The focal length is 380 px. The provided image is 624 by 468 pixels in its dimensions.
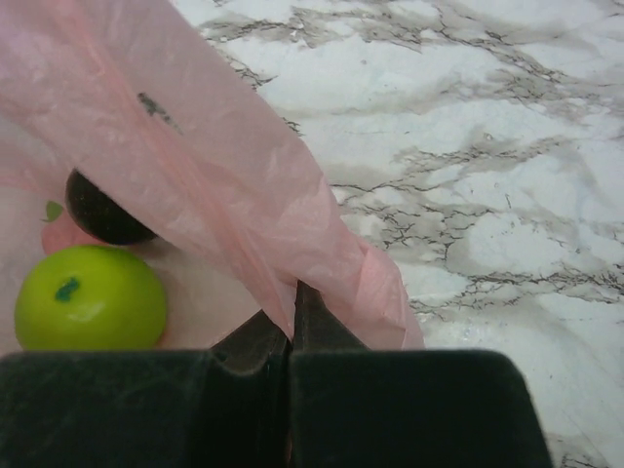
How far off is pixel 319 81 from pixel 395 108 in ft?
0.213

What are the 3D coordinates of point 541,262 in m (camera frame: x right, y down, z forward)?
(0.155, 0.018, 0.260)

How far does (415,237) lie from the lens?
269 mm

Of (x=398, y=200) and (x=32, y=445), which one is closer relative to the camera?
(x=32, y=445)

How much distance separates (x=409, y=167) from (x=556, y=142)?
4.35 inches

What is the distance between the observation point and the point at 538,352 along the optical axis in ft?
0.804

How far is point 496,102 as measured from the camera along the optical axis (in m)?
0.293

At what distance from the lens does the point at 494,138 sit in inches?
11.22

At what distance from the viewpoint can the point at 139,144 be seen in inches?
5.47

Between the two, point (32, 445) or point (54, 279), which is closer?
point (32, 445)

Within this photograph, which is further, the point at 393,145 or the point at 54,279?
the point at 393,145

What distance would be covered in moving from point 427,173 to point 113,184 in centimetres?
21.4

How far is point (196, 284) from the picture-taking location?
23.7 cm

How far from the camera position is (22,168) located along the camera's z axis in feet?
0.736

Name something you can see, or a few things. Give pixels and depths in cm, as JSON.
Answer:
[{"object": "green apple", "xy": [88, 297], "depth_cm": 17.5}, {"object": "dark round fruit", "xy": [102, 210], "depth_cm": 19.2}]

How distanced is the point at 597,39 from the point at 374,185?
0.717ft

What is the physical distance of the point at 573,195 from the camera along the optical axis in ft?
0.887

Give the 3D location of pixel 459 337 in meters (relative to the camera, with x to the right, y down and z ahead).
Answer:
(0.095, 0.067, 0.250)
